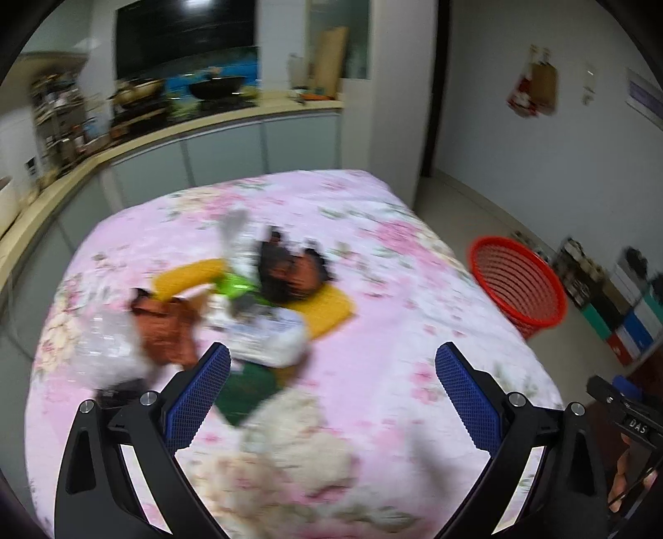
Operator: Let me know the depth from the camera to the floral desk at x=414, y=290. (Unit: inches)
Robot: The depth is 11.1 inches.
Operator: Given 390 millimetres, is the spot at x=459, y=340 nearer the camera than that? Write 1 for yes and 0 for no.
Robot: 1
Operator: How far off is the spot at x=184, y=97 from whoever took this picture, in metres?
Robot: 1.058 metres.
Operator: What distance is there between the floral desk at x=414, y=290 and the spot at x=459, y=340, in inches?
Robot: 3.1 inches or so.
